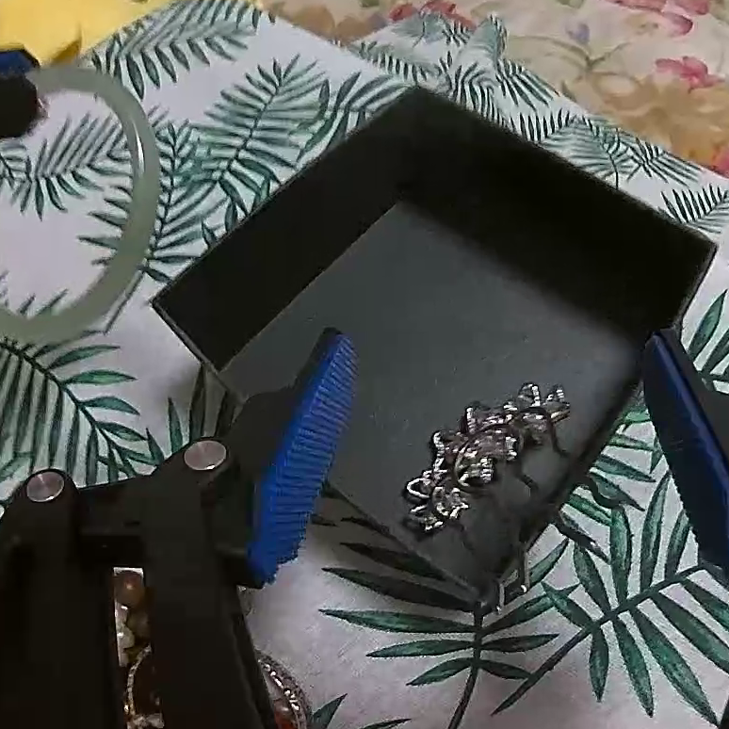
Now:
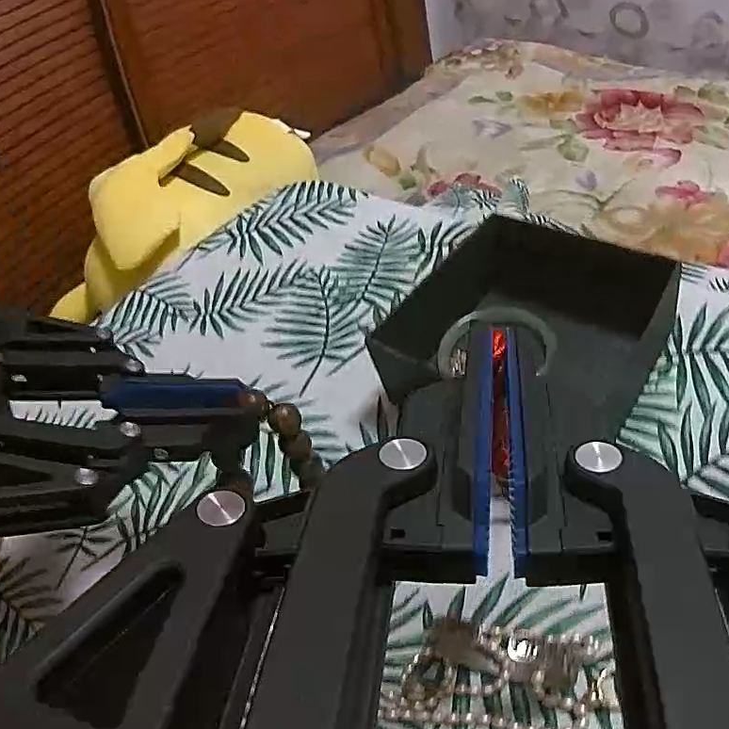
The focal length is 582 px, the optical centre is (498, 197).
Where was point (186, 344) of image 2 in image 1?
[2, 221]
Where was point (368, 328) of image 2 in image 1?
[215, 233]
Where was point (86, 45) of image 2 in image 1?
out of view
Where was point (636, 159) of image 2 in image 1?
[639, 19]
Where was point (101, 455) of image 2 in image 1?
moved
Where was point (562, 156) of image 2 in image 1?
out of view
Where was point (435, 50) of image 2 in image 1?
out of view
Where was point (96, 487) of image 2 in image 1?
moved
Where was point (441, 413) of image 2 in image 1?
on the gripper
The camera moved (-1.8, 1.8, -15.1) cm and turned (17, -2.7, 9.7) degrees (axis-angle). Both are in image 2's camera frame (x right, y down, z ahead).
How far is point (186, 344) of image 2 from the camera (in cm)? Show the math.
In image 1: (2, 221)
Lens distortion: too large to triangulate
Estimated depth ≈ 37.3 cm
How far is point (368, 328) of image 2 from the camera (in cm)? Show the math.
In image 1: (215, 233)
Lens distortion: too large to triangulate
Estimated depth ≈ 37.6 cm
